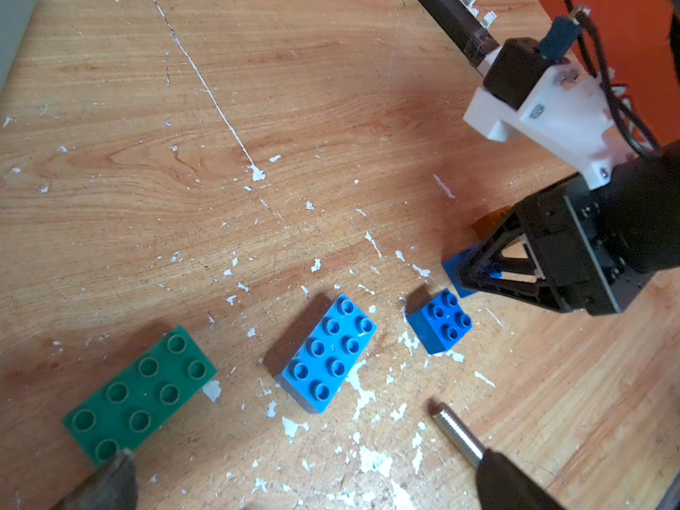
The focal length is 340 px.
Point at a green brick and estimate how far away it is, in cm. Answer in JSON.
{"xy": [111, 423], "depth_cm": 15.8}
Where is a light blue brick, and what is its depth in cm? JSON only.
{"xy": [312, 377], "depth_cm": 19.5}
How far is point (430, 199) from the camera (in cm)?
30.2
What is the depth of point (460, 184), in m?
0.321
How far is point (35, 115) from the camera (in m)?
0.211
